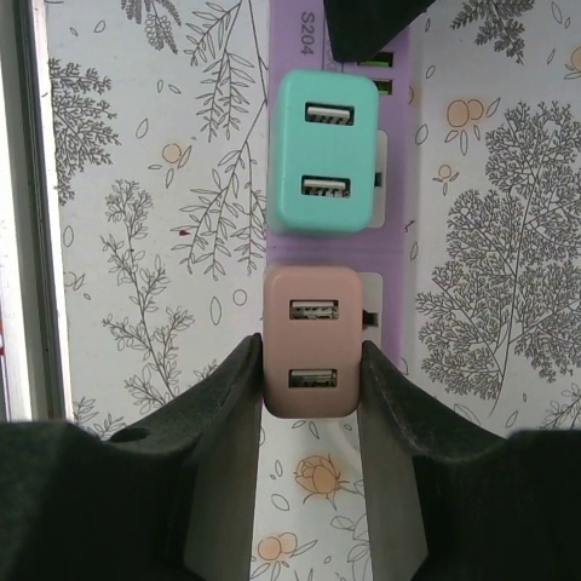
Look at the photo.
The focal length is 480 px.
the teal plug at pixel (321, 153) width estimate (metres): 0.03
nearer the camera, the purple power strip or the pink plug at pixel (312, 345): pink plug
farther of the teal plug at pixel (321, 153) and the aluminium rail: aluminium rail
the teal plug at pixel (321, 153) actual length (metres): 0.04
